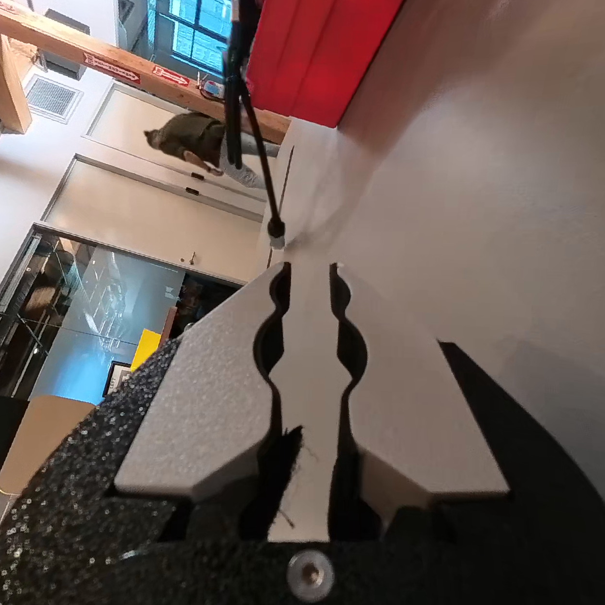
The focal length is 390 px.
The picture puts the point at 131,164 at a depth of 4513 mm.
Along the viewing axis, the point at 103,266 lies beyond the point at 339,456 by 3839 mm.
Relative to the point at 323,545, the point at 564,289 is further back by 53 mm.
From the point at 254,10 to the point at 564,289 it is 372 mm.
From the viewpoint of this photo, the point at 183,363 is 88 mm away.
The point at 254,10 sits 349 mm from the camera.
